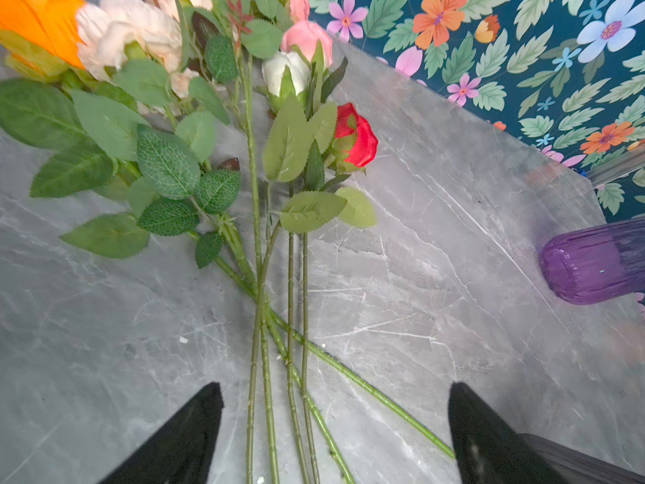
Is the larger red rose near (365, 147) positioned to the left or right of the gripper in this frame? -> right
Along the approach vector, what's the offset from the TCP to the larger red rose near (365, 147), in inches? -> 9.1 inches
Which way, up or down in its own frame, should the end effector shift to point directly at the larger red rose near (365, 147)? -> up
